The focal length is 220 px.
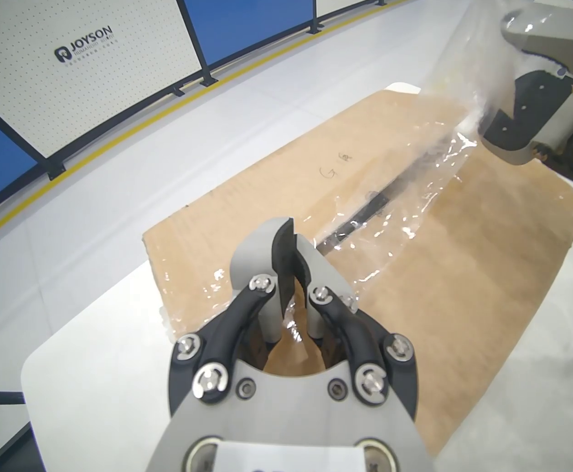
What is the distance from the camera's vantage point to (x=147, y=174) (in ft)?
4.727

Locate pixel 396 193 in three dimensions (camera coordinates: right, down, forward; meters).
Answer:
(0.084, -0.032, 0.162)

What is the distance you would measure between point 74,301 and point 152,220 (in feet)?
1.755

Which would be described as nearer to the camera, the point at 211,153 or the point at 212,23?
the point at 211,153

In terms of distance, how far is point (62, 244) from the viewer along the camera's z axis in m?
1.226

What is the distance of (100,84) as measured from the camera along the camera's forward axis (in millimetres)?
1495

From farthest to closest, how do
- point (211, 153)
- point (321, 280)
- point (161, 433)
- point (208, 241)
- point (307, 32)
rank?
point (307, 32), point (211, 153), point (161, 433), point (208, 241), point (321, 280)

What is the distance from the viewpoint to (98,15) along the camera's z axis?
1258 mm

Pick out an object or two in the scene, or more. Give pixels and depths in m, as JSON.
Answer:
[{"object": "closed brown cardboard box", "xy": [473, 278], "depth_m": 0.131}]

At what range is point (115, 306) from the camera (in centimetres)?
33.0

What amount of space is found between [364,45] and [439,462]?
291.8 centimetres

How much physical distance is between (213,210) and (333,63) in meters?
2.394

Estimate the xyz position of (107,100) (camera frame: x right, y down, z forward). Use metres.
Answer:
(-1.360, -1.027, 1.580)

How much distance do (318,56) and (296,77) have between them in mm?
442

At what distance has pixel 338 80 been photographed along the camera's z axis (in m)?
1.764

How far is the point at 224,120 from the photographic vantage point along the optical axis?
1652 millimetres

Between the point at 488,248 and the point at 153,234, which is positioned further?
the point at 153,234

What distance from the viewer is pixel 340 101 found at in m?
1.598
